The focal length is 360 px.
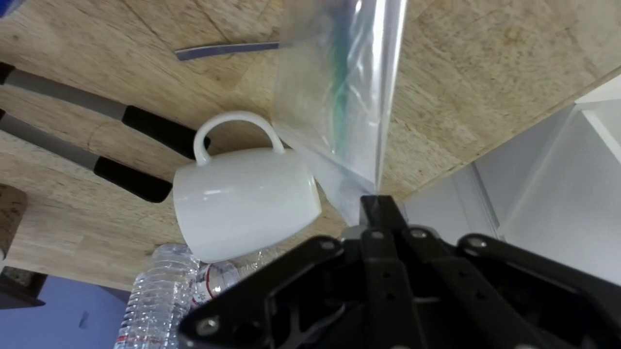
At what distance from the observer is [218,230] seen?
0.968 ft

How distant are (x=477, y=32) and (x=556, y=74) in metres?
0.082

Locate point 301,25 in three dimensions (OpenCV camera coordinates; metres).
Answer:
(-0.008, -0.100, 0.235)

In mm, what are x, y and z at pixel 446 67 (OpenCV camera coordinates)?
(102, -85, 273)

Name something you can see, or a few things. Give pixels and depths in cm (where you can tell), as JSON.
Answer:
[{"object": "white mug", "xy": [242, 199], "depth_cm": 29.7}, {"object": "bag", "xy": [316, 92]}, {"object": "thin strip", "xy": [227, 50], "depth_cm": 26.1}]

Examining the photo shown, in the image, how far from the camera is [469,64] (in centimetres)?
27.1

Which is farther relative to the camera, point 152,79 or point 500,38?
point 152,79

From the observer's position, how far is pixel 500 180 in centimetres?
57.2

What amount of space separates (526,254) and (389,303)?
2.22 inches

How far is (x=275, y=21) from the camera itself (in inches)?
9.63

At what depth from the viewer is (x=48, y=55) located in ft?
0.859

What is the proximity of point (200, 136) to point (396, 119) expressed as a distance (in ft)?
0.560

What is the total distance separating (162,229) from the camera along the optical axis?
46.4 cm

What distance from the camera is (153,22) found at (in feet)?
0.803

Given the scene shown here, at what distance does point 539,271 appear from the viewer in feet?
0.339

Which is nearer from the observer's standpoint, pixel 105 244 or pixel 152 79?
pixel 152 79

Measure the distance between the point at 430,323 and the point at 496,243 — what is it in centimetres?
4.7
